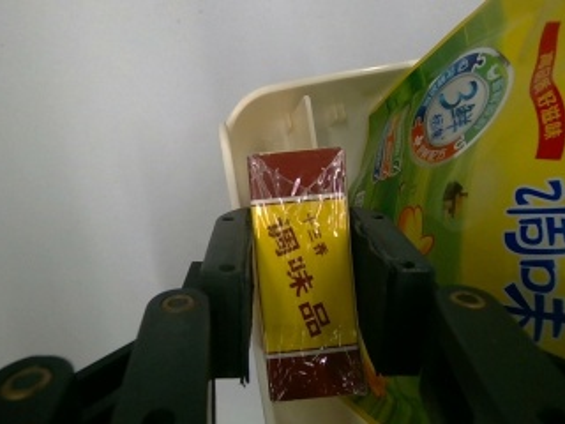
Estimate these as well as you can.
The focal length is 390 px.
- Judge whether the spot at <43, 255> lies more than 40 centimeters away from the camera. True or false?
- False
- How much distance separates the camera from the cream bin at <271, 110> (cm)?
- 17.4 centimeters
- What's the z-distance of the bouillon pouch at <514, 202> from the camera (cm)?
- 10.4 centimeters
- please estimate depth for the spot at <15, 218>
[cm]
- 19.9 centimeters
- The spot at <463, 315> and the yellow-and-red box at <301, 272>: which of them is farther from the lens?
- The yellow-and-red box at <301, 272>
